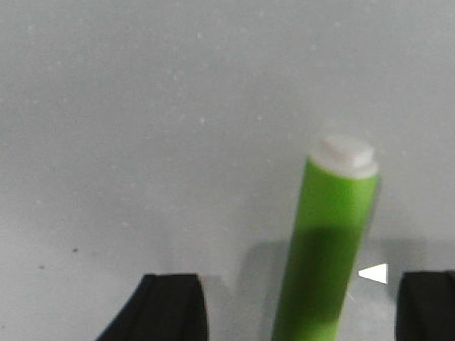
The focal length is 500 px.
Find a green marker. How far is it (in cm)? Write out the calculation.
Position in the image: (340, 174)
Opposite edges: (283, 280), (344, 293)
Size in pixels = √((344 − 283)² + (293 − 280)²) = 62 px
Physical size ≈ 1.4 cm
Distance = focal length × physical size / size in pixels = 500 × 1.4 / 62 = 11.3 cm
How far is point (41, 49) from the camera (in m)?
0.11
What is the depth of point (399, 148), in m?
0.11
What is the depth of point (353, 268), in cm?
12.1
